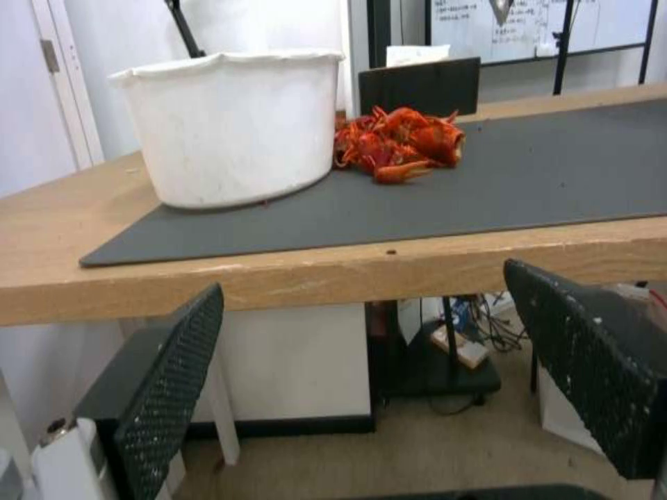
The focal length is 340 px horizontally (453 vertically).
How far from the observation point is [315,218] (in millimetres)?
254

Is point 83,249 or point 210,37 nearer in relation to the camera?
point 83,249

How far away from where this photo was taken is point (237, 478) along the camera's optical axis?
40.50 inches

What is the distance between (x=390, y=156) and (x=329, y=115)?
6.6cm

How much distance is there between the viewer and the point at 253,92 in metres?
0.259

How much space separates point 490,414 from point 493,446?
0.103 m

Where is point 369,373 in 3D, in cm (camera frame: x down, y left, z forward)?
(28.4, -11.5, 106.3)

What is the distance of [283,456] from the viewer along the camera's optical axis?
107.1cm

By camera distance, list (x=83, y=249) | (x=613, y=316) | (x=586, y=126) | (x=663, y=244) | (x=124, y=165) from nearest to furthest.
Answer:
1. (x=613, y=316)
2. (x=663, y=244)
3. (x=83, y=249)
4. (x=586, y=126)
5. (x=124, y=165)

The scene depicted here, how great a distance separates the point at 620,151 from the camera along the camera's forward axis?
0.314 meters

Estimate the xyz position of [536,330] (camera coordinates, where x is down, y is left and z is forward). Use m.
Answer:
(0.018, -0.063, 0.104)

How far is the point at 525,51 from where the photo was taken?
88.80 inches

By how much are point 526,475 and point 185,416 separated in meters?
1.121

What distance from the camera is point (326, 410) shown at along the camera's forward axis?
3.590 ft

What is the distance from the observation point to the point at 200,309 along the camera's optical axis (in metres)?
0.098

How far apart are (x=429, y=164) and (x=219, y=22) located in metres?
0.651

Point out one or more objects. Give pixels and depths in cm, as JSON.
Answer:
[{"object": "dark mat", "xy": [486, 187], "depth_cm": 27.2}]

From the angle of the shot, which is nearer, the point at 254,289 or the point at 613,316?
the point at 613,316
